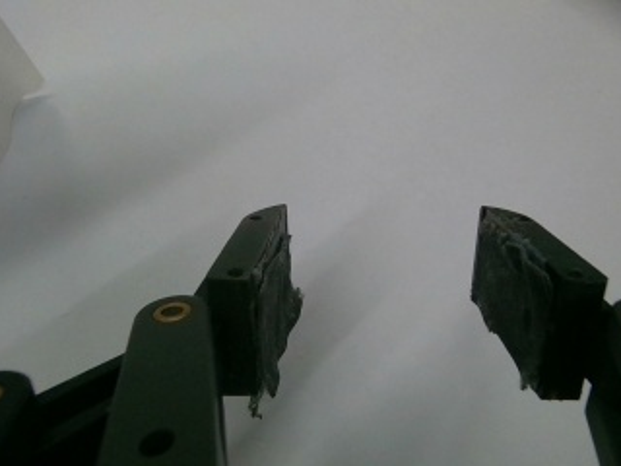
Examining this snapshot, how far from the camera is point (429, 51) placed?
20.7 centimetres

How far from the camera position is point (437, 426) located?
0.12 m

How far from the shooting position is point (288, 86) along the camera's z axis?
0.18m

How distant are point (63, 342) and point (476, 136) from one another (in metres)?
0.17

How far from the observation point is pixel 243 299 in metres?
0.07

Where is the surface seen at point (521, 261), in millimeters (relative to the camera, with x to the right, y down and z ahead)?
(41, 6, 80)

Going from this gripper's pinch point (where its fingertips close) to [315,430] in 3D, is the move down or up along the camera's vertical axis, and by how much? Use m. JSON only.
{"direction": "down", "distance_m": 0.053}

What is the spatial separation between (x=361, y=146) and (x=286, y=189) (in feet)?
0.13

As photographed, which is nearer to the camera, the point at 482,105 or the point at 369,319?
the point at 369,319

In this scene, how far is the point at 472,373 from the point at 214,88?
0.14 metres

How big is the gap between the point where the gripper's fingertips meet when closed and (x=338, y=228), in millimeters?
41

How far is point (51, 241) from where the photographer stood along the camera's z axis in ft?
0.44

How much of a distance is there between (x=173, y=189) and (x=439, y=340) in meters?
0.10

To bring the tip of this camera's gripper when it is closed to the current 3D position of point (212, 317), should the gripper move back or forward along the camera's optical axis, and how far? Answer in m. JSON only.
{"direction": "back", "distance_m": 0.039}

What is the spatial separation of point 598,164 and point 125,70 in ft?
0.69

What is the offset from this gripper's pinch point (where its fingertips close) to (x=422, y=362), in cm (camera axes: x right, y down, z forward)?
(1.7, 3.9, 2.1)

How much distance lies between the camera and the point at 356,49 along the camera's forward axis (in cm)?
19.9

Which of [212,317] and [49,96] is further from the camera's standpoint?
[49,96]

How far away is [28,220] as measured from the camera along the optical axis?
0.14 metres

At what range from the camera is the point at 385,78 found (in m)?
0.19

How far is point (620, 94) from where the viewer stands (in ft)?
0.71

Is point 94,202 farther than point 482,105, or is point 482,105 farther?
point 482,105

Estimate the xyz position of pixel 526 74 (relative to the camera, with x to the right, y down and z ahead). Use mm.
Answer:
(113, -83, 212)

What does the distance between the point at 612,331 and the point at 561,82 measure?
0.645ft

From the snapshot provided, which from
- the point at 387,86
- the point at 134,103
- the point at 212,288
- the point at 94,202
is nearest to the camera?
the point at 212,288

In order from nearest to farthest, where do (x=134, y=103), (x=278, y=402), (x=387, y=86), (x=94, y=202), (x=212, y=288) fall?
(x=212, y=288) < (x=278, y=402) < (x=94, y=202) < (x=134, y=103) < (x=387, y=86)

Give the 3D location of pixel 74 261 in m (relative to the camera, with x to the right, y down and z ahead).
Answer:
(-0.070, 0.008, 0.131)
